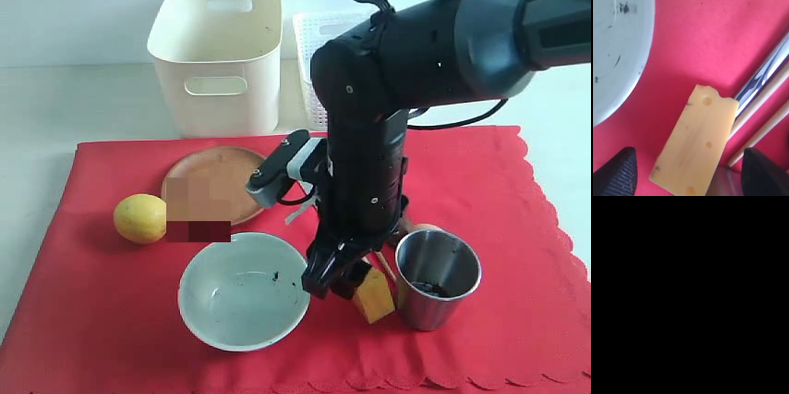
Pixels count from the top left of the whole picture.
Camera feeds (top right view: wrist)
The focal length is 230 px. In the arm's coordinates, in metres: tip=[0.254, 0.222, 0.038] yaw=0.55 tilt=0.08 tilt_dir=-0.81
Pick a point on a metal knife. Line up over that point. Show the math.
Metal knife: pixel (758, 78)
Going straight down, the gripper lands at: (690, 144)
Error right in the picture ≈ 0.046 m
Error up in the picture ≈ 0.033 m
Picture right, in the arm's axes = (cos(yaw), sin(yaw)) = (cos(0.55), sin(0.55)) = (0.853, 0.523)
Picture up, in the arm's axes = (-sin(yaw), cos(yaw)) = (-0.523, 0.853)
Move = error right × picture right + error up × picture up = 0.046 × (0.853, 0.523) + 0.033 × (-0.523, 0.853) = (0.022, 0.052) m
Target = tip + move = (0.254, 0.222) + (0.022, 0.052) = (0.276, 0.274) m
Distance to move = √(0.022² + 0.052²) = 0.056 m
Lined up already (within 0.02 m)? 0.056 ≥ 0.02, so no
